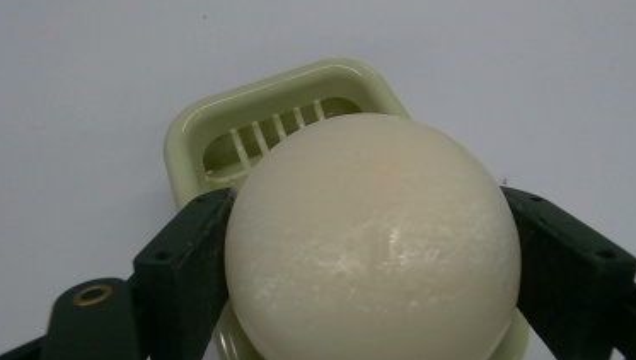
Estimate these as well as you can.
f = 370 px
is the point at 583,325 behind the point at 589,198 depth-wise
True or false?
false
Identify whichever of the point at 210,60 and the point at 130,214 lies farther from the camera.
point at 210,60
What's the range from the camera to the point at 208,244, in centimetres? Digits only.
7.6
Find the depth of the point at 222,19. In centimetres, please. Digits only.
20.5
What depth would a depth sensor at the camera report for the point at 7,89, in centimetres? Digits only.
18.5
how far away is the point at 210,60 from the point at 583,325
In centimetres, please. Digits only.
18.5
